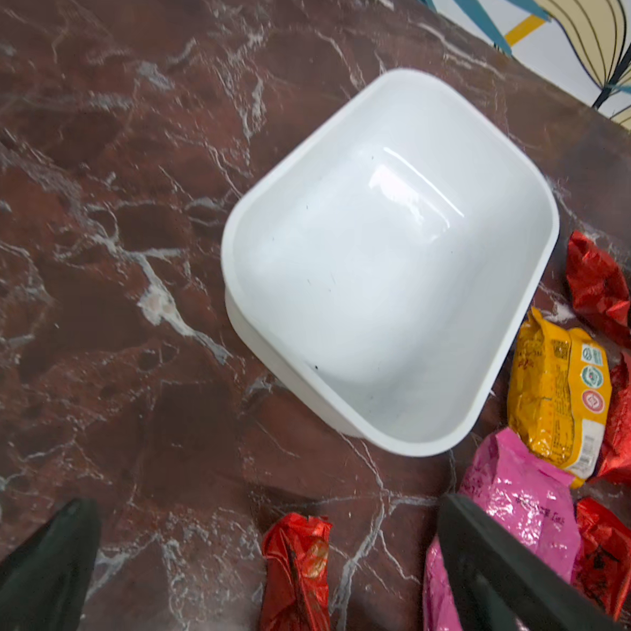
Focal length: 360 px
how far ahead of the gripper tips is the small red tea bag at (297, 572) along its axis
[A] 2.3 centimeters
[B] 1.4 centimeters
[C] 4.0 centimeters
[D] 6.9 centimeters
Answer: [C] 4.0 centimeters
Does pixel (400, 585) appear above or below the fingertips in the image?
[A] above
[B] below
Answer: [B] below
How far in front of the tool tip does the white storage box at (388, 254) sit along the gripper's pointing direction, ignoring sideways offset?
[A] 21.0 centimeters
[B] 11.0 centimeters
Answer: [A] 21.0 centimeters
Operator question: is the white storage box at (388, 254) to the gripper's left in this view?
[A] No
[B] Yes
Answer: [A] No
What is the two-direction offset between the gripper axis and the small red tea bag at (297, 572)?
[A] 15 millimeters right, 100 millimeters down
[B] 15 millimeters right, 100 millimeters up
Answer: [A] 15 millimeters right, 100 millimeters down
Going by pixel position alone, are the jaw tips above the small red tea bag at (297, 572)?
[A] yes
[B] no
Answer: [A] yes
